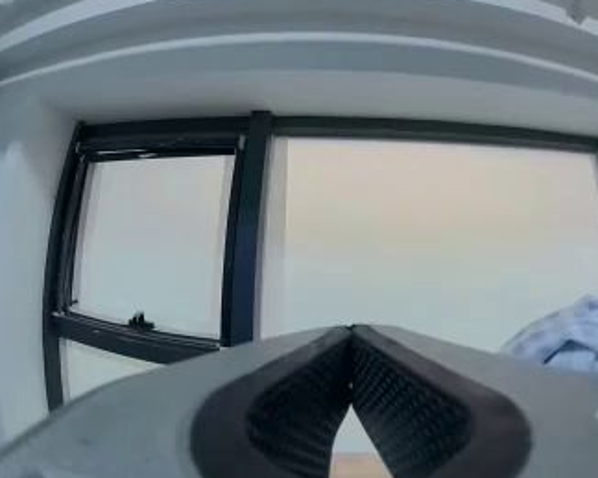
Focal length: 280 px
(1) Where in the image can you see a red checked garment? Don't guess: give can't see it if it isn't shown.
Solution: can't see it
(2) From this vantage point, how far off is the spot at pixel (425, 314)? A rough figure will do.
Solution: roughly 944 mm
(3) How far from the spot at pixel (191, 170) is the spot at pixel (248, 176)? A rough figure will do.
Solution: roughly 284 mm
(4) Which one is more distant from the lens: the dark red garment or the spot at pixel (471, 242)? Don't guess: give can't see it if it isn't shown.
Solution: can't see it
